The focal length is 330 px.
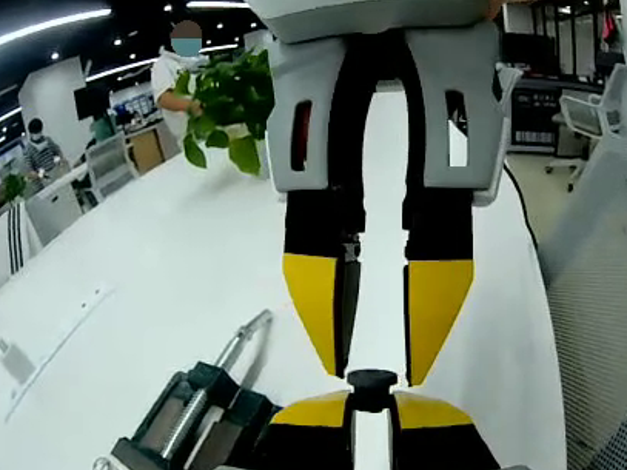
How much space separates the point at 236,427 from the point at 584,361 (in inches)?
10.59

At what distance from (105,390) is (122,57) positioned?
21.391 feet

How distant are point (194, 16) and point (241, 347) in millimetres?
6277

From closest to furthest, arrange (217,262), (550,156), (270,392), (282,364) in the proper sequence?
(270,392), (282,364), (217,262), (550,156)

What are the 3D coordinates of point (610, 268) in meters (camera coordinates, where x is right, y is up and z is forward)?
(0.244, -0.024, 0.186)

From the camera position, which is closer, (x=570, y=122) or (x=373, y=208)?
(x=373, y=208)

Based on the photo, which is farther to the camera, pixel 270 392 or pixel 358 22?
pixel 270 392

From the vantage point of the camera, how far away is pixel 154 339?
12.68 inches

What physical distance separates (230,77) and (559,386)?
2.294ft

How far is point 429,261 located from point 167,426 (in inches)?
8.75

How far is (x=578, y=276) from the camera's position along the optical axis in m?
0.22

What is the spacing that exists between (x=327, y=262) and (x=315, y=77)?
2.60 inches

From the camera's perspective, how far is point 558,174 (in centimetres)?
184.6

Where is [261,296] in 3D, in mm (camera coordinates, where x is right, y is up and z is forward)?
(-58, -66, 352)

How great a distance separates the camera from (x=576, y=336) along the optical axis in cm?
19.7

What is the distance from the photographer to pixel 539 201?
62.26 inches

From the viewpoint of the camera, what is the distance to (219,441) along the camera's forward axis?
0.18 m

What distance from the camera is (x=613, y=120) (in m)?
1.23

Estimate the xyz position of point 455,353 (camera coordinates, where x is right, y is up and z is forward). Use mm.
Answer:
(111, -94, 229)

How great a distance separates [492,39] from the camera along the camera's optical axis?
8.3cm

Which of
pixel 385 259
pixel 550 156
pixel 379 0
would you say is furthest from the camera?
pixel 550 156

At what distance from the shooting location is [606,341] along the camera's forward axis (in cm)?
16.5

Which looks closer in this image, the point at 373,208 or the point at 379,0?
the point at 379,0
